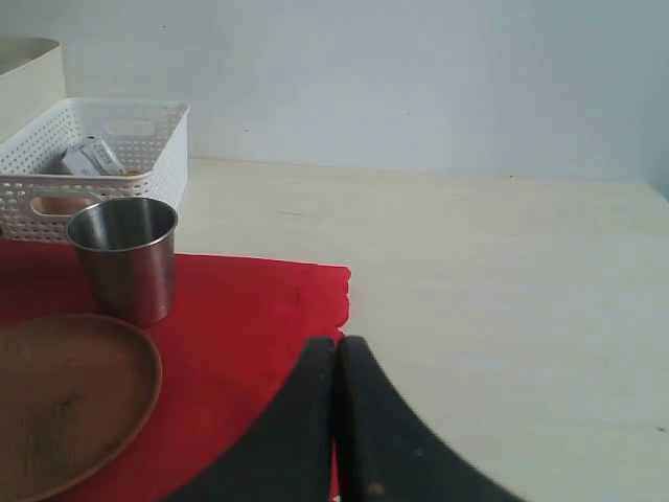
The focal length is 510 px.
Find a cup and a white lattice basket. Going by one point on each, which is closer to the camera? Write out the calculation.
Cup: at (121, 237), depth ≈ 41.7 cm
White lattice basket: at (144, 131), depth ≈ 62.5 cm
Compare the depths: 41.7 < 62.5
Closer: cup
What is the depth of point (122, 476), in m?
0.289
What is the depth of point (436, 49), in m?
0.609
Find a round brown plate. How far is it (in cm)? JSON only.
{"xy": [82, 375], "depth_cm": 34.7}
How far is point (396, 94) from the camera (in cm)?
64.3
